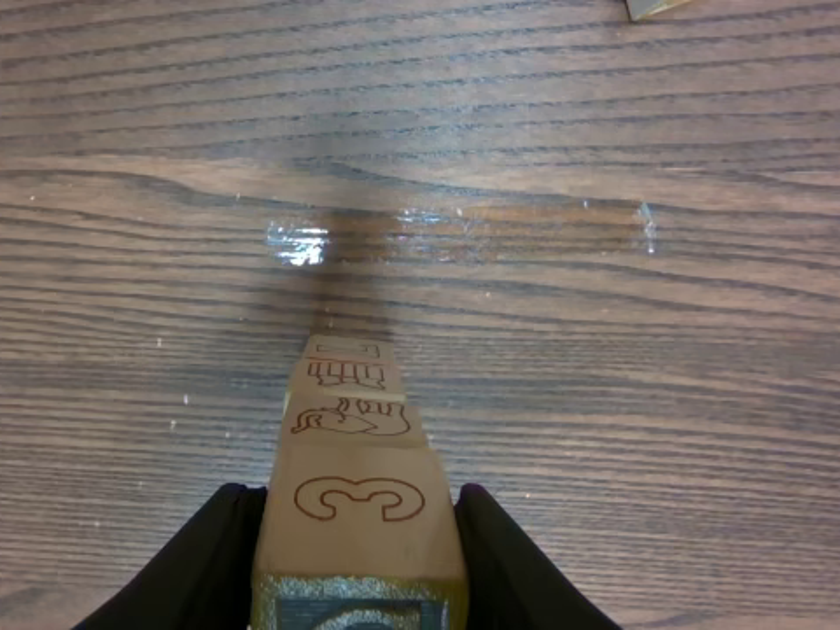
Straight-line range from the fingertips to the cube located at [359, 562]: 2.1cm.
